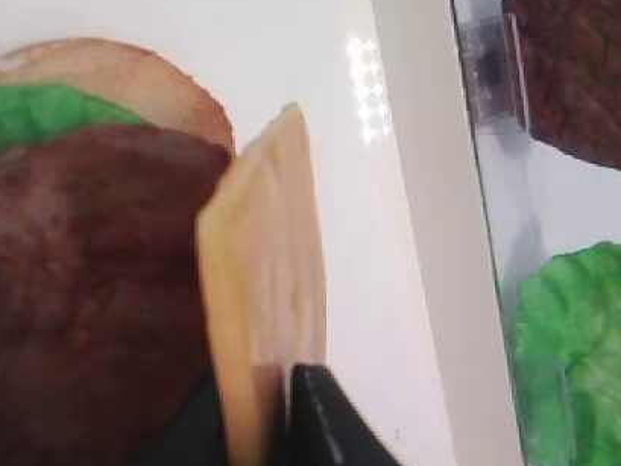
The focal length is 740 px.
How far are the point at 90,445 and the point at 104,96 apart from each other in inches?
2.89

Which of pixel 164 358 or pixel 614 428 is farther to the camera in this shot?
pixel 614 428

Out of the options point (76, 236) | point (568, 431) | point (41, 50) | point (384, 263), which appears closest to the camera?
point (76, 236)

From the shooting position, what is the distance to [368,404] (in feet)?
0.83

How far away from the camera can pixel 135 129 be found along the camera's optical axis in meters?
0.15

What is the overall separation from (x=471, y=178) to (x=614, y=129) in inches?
2.11

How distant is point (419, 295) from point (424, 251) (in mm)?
16

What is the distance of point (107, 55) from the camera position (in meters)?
0.16

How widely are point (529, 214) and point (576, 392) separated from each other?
0.241ft

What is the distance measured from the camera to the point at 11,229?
12.8cm

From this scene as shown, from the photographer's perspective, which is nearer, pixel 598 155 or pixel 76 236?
pixel 76 236

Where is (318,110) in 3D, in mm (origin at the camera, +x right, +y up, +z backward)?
(2, 38, -228)

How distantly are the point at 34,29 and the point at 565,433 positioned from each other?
24.2cm

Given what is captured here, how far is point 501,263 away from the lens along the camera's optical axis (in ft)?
1.00

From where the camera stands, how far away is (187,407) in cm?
10.0

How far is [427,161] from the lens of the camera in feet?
0.82

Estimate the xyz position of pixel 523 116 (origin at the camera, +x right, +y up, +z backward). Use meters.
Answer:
(0.077, 0.043, -0.278)

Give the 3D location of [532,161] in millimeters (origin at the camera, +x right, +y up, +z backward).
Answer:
(91, 30, -315)

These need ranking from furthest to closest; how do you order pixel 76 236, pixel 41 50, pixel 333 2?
pixel 333 2 > pixel 41 50 > pixel 76 236

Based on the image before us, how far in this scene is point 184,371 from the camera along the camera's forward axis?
150 millimetres

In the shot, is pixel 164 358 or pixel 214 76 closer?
pixel 164 358

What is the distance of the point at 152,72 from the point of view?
171 millimetres

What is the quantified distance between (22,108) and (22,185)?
23mm
